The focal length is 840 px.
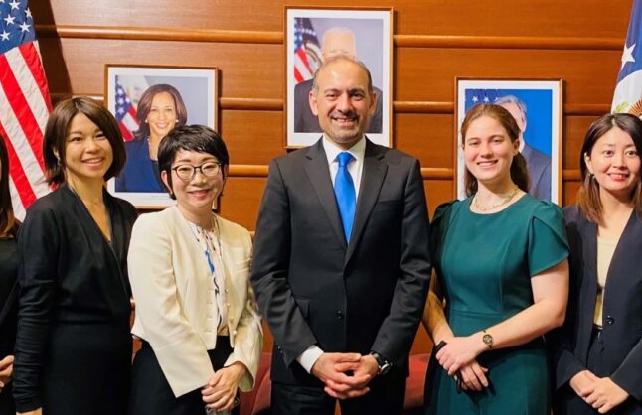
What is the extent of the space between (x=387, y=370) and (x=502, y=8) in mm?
2589

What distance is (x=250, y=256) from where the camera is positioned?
8.02ft

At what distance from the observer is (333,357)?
7.29ft

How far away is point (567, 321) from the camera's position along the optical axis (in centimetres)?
236

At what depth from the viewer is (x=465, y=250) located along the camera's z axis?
2354 mm

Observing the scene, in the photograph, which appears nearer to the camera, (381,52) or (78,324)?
(78,324)

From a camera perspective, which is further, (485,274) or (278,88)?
(278,88)

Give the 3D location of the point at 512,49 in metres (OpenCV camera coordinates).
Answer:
(0.97, -0.80, 4.25)

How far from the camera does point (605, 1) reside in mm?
4274

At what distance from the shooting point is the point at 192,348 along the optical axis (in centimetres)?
223

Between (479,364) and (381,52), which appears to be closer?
(479,364)

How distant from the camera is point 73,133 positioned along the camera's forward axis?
2414 mm

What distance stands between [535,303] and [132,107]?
8.28ft

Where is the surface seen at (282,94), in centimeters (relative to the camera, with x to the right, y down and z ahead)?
(-19, -56, 419)

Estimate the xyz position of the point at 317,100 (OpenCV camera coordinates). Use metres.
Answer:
(-0.01, -0.30, 2.41)

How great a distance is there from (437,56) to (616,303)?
87.3 inches

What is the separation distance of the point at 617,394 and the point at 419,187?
78 cm

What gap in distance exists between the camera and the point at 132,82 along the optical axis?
4.18m

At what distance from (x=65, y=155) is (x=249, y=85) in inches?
74.1

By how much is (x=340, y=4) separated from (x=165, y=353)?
2476 millimetres

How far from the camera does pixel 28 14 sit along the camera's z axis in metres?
4.01
